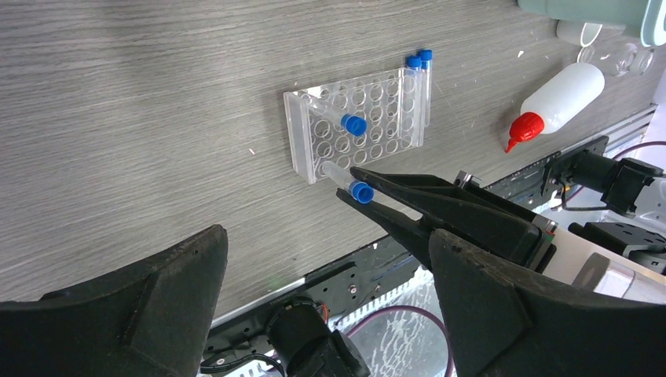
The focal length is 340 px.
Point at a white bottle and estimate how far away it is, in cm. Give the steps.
Position in the image: (572, 89)
Edges: (509, 141), (598, 69)
Apparent size = sqrt((598 - 509)^2 + (141 - 69)^2) = 114 px
Actual size: about 15.0 cm
Distance from the camera = focal length * actual size / apparent size = 340 * 15.0 / 114 = 44.7 cm
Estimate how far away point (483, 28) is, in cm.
37.8
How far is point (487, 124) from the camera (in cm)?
45.8
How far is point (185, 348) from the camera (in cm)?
10.6
